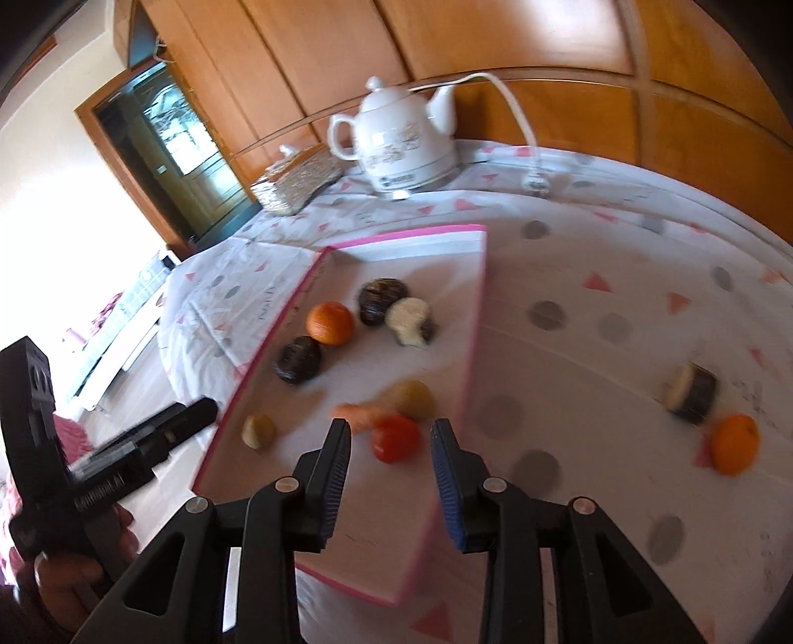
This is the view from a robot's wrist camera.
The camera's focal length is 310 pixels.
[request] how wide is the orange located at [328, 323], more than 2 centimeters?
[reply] yes
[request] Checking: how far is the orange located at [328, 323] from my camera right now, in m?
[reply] 0.24 meters
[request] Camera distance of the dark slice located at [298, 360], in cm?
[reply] 24 centimeters
